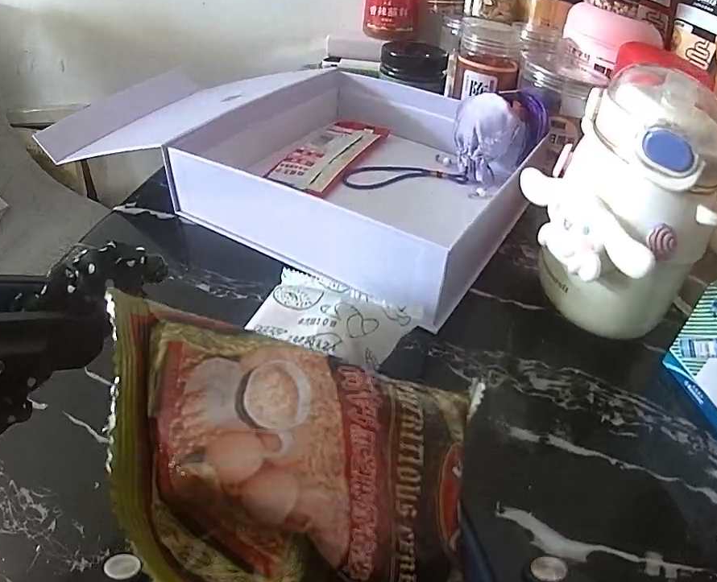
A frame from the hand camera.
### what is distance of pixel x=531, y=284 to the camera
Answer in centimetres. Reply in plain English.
In this image, the depth of pixel x=531, y=284 is roughly 33.5 centimetres.

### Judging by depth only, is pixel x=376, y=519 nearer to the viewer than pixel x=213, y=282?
Yes

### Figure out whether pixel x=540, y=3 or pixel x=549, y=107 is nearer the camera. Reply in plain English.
From the camera's viewpoint, the closer of pixel x=549, y=107 and pixel x=540, y=3 is pixel x=549, y=107.

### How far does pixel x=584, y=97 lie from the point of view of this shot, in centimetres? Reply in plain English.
From the viewpoint of this photo, pixel x=584, y=97 is 38.3 centimetres away.

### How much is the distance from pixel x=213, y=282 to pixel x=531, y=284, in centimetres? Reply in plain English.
The real-world distance between pixel x=213, y=282 and pixel x=531, y=284 is approximately 21.8 centimetres.

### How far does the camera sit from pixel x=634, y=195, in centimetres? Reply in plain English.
The depth of pixel x=634, y=195 is 22.6 centimetres.

